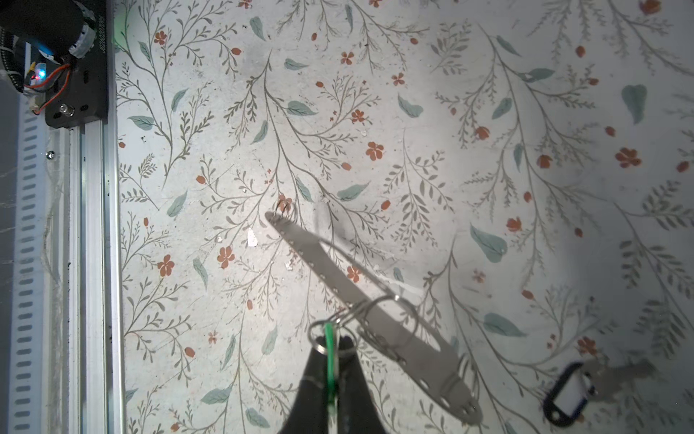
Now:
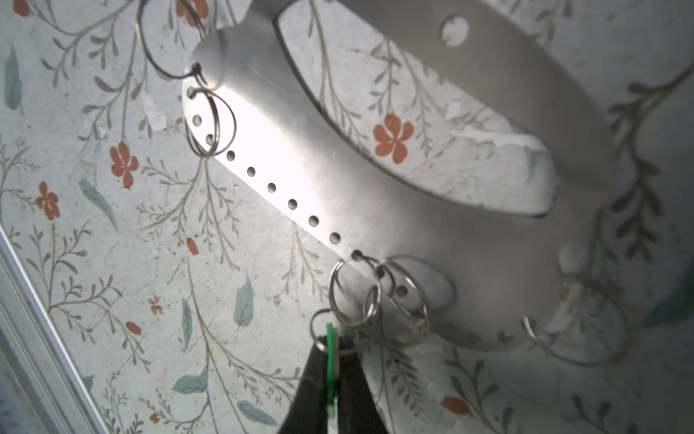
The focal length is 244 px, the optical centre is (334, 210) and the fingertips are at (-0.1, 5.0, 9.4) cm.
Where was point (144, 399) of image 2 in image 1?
[173, 410]
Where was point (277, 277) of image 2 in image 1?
[292, 327]
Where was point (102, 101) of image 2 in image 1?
[226, 226]
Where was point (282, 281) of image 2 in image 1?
[294, 329]
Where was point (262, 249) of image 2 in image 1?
[288, 311]
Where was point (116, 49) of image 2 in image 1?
[243, 209]
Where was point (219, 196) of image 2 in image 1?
[273, 281]
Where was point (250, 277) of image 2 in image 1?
[278, 326]
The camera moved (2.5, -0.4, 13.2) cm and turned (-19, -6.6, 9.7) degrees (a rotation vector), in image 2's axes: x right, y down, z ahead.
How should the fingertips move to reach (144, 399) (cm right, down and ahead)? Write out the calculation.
In image 1: (173, 410)
Lens distortion: small
Corrected for the turn = (173, 410) rotated by (19, 6.6, -9.7) degrees = (256, 310)
Parallax in x = 256 - 144 = 112 px
Pixels from centre = 256 - 334 = -78 px
Depth = (focal length × move right - pixels from centre × move ahead) / parallax = (244 × 2.5 - (-78) × 13.2) / 112 = (610 - (-1029.6)) / 112 = 1639.6 / 112 = 14.6 cm
Right of the camera ≈ -11.4 cm
Down from the camera ≈ 10.6 cm
From the fingertips = (right, down, depth) - fingertips = (-11.4, 10.6, 14.6) - (-0.1, 5.0, 9.4) = (-11.3, 5.6, 5.2) cm
Would the fingertips close on that exact spot? no
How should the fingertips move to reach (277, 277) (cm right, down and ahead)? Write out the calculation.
In image 1: (292, 327)
Lens distortion: small
Corrected for the turn = (292, 327) rotated by (19, 6.6, -9.7) degrees = (335, 240)
Parallax in x = 335 - 277 = 58 px
Pixels from centre = 335 - 334 = 1 px
Depth = (focal length × move right - pixels from centre × move ahead) / parallax = (244 × 2.5 - 1 × 13.2) / 58 = (610 - 13.2) / 58 = 596.8 / 58 = 10.3 cm
Right of the camera ≈ -2.4 cm
Down from the camera ≈ 2.6 cm
From the fingertips = (right, down, depth) - fingertips = (-2.4, 2.6, 10.3) - (-0.1, 5.0, 9.4) = (-2.3, -2.4, 0.9) cm
Would the fingertips close on that exact spot? no
